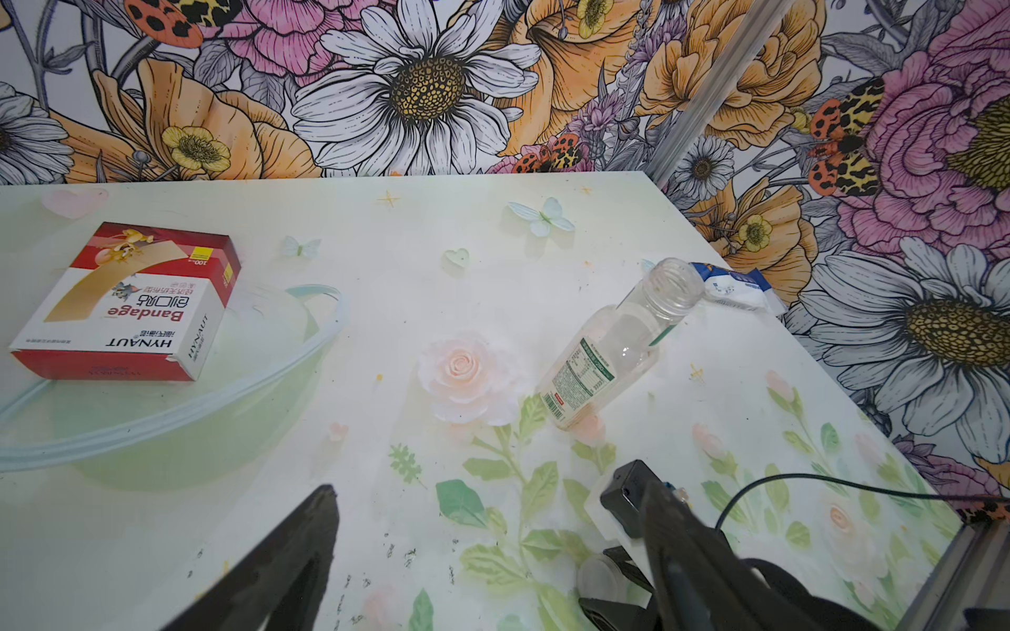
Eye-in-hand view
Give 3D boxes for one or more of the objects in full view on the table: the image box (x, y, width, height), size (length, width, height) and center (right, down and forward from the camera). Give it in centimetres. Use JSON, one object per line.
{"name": "clear plastic bottle", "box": [538, 258, 166, 171], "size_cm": [5.2, 5.2, 20.1], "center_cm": [8.7, 4.2, 32.2]}

